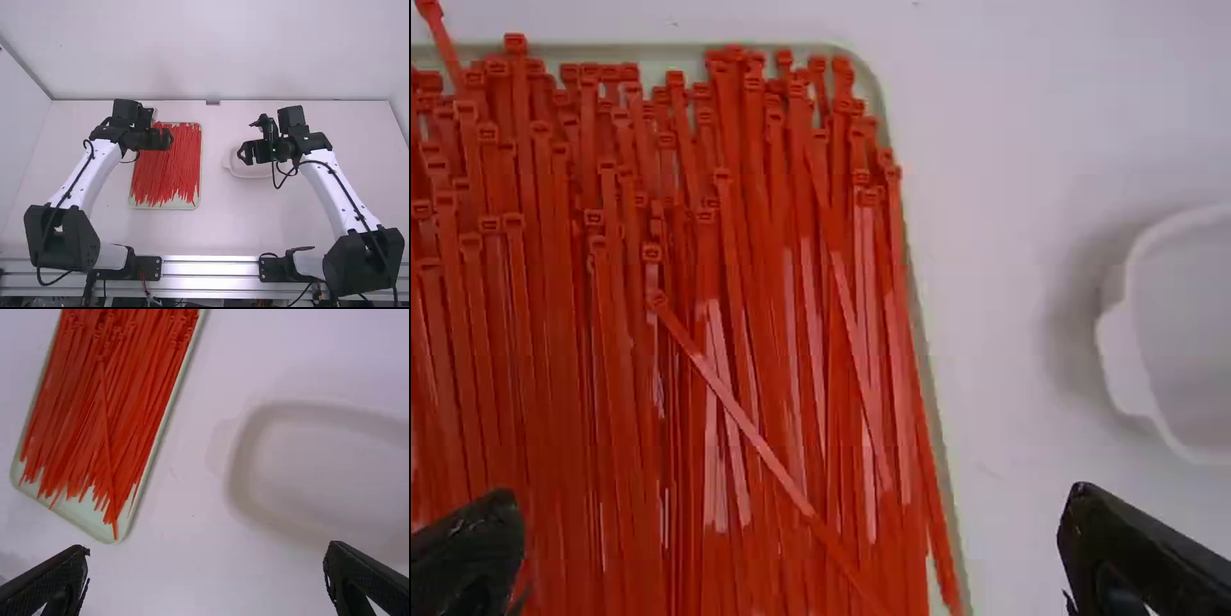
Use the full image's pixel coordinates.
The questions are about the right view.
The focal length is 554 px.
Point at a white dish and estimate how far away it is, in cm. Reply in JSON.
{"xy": [1175, 339], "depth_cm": 35.4}
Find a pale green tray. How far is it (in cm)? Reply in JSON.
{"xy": [860, 76], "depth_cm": 31.0}
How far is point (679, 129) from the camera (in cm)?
27.3
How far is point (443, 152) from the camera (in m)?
0.243
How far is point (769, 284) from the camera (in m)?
0.276
